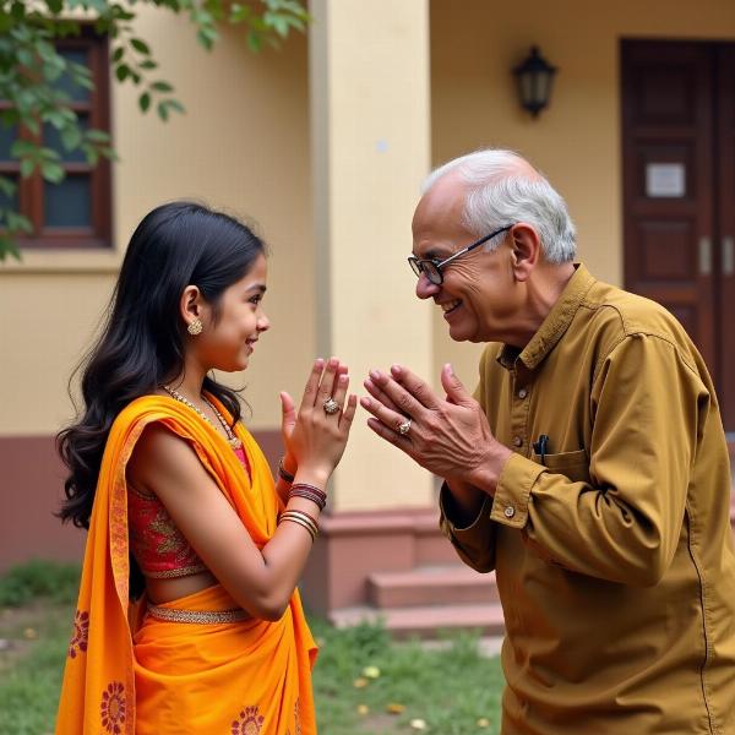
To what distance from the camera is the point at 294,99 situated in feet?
26.1

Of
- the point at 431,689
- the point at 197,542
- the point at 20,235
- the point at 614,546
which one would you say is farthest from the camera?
the point at 20,235

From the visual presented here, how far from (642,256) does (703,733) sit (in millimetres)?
6713

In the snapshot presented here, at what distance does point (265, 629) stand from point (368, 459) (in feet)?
12.2

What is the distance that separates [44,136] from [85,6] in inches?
126

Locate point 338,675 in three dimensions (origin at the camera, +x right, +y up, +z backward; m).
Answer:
(-0.13, -1.39, -5.39)

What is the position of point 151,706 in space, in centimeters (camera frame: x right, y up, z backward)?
(-46, -71, -252)

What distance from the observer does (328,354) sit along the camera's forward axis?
635 cm

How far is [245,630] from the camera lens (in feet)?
8.52

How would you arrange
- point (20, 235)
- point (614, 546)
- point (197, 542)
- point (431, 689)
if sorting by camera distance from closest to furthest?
1. point (614, 546)
2. point (197, 542)
3. point (431, 689)
4. point (20, 235)

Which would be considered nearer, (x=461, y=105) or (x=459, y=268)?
(x=459, y=268)

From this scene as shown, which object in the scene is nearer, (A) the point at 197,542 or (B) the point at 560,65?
(A) the point at 197,542

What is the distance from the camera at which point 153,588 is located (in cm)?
259

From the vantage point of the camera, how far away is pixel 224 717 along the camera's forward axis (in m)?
2.54

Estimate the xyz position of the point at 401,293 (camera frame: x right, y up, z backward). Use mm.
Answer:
(177, 390, -6305)

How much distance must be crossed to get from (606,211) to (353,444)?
3.10 m

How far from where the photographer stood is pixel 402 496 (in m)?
6.39

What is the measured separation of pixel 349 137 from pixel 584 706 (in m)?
4.50

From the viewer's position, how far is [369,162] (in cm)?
630

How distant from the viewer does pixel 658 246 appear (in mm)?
8547

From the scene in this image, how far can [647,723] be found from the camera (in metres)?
2.14

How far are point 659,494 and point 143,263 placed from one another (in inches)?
49.2

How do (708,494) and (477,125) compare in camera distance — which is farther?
(477,125)
